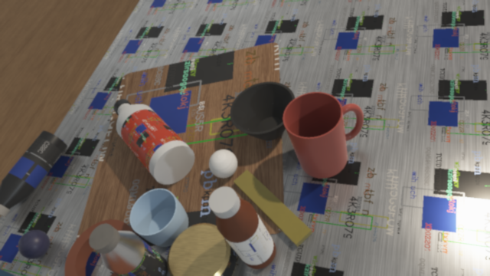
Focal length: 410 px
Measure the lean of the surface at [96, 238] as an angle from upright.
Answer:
90 deg.
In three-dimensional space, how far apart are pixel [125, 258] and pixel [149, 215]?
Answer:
0.138 meters.
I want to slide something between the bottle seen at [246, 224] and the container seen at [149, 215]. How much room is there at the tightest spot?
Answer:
0.086 meters.
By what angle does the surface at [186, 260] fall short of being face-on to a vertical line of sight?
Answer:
0 deg.
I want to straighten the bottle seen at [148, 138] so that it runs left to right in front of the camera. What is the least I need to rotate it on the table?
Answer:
51 deg.
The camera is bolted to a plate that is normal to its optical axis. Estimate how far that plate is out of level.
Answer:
40 deg.
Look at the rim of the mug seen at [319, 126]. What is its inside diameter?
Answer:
0.071 meters.
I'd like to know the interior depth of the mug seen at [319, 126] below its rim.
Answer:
0.097 meters.
